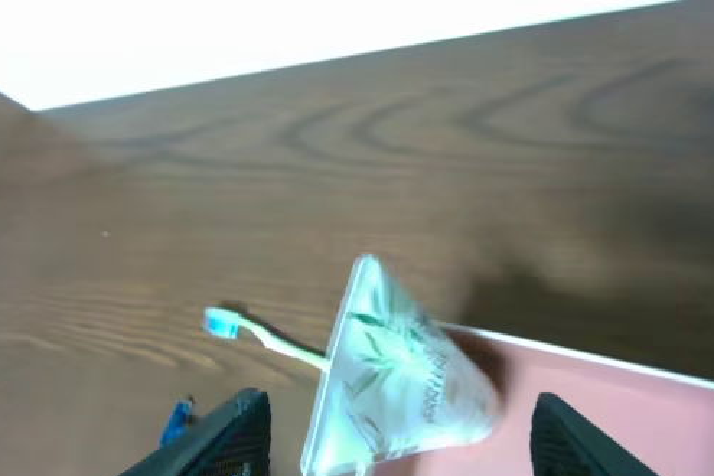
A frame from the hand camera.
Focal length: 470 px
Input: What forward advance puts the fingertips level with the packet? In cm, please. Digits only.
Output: 6.9
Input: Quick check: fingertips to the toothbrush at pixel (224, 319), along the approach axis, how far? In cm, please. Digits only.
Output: 29.2
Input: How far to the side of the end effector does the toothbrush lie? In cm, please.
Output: left by 15.8
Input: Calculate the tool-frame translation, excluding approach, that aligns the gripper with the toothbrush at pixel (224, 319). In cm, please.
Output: left by 15.8 and down by 15.8
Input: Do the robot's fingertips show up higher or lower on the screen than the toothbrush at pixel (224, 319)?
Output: lower
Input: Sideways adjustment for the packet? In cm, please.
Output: right by 0.4
